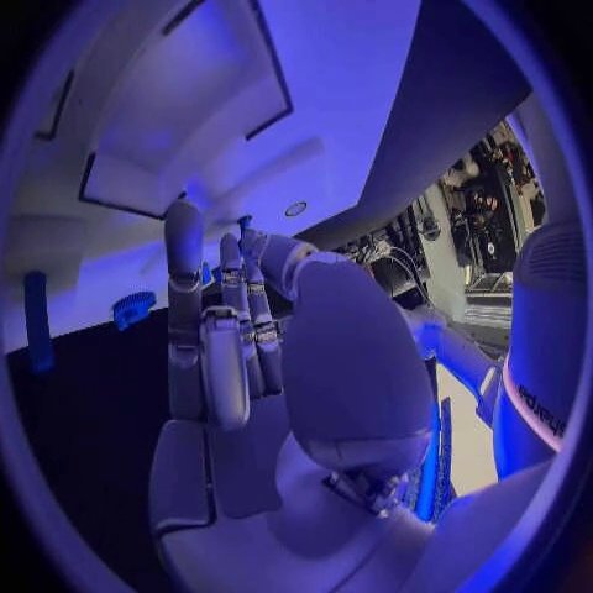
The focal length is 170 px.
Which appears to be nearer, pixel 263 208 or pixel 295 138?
pixel 295 138

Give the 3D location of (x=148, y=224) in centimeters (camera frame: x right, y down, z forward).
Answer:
(-9.3, -3.6, 7.8)

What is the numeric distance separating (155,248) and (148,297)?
10.5 centimetres

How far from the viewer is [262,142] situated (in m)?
0.069

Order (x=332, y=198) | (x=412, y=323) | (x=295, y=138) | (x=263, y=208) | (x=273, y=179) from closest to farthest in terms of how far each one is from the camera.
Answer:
(x=295, y=138)
(x=273, y=179)
(x=263, y=208)
(x=332, y=198)
(x=412, y=323)

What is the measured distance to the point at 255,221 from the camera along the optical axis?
142 millimetres

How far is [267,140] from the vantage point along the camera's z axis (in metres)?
0.069

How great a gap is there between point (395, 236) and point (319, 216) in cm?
54.5

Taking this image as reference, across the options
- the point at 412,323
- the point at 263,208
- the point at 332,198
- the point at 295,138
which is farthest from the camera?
the point at 412,323

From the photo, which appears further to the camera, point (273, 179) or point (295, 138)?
point (273, 179)

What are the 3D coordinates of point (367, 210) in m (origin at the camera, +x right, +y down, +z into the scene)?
(0.147, -0.134, 0.295)

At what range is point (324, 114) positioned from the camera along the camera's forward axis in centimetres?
6.7

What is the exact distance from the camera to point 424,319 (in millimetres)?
394

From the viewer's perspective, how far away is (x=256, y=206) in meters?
0.121

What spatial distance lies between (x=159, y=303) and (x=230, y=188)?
0.238 m

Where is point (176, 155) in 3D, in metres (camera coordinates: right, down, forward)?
(-0.040, -0.038, 0.040)

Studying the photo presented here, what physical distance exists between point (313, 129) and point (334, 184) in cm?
8.0

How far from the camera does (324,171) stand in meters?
0.119

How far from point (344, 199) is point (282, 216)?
90 millimetres

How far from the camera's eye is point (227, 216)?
115 millimetres

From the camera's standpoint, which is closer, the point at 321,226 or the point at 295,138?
the point at 295,138

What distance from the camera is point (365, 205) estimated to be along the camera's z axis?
257 mm

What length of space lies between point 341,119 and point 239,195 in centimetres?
7.5
